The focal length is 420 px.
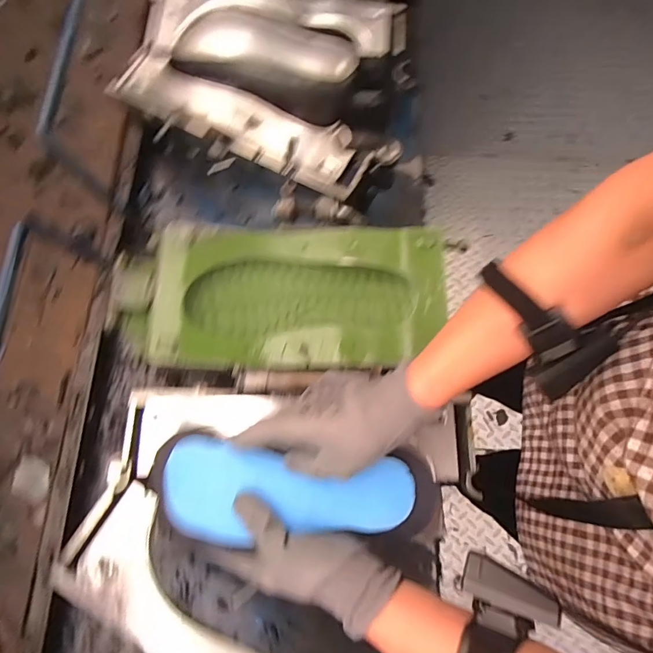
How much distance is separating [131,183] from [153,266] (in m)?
0.313

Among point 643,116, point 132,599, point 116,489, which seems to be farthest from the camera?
point 643,116

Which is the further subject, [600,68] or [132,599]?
[600,68]

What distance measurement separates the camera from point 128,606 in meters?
0.405

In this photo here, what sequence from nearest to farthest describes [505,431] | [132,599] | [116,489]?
[132,599]
[116,489]
[505,431]

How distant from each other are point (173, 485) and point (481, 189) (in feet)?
4.725

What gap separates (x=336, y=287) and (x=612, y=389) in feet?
0.996

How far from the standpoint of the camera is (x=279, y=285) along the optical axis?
0.529 metres

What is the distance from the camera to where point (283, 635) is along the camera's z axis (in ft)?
1.742

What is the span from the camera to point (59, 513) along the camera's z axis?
1.855ft

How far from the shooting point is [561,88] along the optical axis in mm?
1667

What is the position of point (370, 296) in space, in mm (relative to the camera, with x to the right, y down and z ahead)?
(55, -37, 527)

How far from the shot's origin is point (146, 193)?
71.4 centimetres

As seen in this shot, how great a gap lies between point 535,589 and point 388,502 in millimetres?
136

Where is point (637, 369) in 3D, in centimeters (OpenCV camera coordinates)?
(26.0, 3.6, 35.4)

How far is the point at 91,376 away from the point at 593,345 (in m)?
0.613

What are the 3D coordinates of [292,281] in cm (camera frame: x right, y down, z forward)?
(-4.2, -5.6, 53.0)

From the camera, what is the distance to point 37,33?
889 mm

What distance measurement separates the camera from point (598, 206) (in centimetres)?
29.2

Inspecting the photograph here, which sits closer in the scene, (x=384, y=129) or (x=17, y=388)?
(x=17, y=388)

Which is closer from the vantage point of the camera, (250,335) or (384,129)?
(250,335)

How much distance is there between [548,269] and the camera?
311 millimetres

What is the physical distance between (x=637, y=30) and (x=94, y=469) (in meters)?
2.366
